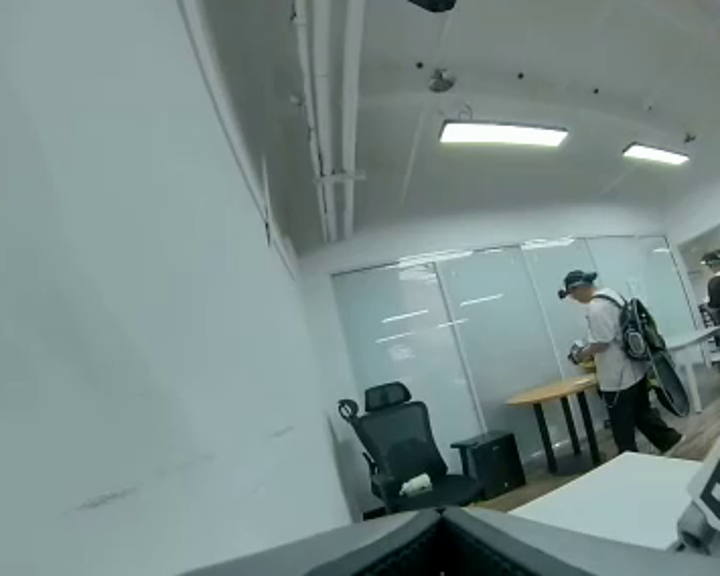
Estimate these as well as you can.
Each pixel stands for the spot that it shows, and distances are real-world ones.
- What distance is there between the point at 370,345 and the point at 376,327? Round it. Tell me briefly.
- Approximately 0.2 metres.
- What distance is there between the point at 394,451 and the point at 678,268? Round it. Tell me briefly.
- Approximately 5.1 metres.
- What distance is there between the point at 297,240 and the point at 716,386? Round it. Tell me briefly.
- Approximately 5.2 metres.
